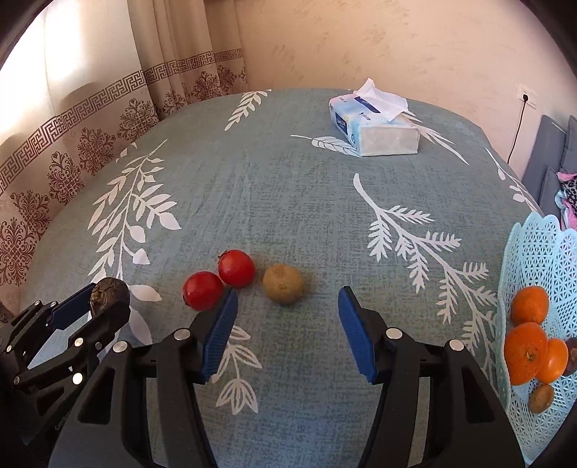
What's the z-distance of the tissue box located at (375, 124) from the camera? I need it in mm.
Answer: 221 millimeters
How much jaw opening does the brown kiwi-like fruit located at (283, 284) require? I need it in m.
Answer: 0.028 meters
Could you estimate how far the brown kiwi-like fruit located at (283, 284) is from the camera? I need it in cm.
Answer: 13.5 centimeters
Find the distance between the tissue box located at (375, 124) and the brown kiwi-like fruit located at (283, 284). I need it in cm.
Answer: 21.2 centimeters
